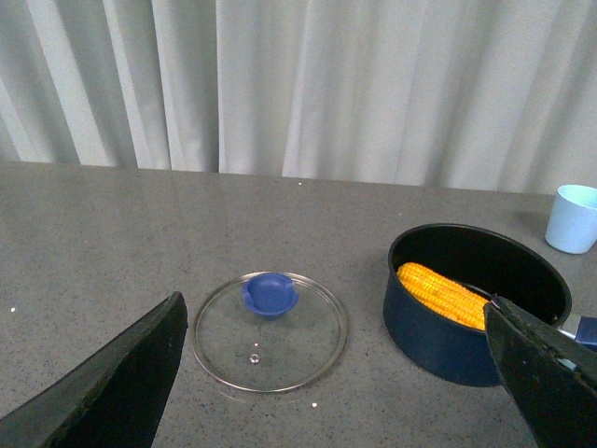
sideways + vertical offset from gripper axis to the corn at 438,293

right 5.4 in, down 7.1 in

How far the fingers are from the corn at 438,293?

~12.6 in

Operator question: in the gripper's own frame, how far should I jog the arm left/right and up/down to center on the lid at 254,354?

left 2.1 in, down 9.1 in

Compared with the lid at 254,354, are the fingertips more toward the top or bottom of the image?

top

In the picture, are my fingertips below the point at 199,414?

no

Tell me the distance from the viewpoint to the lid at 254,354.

~14.9 in

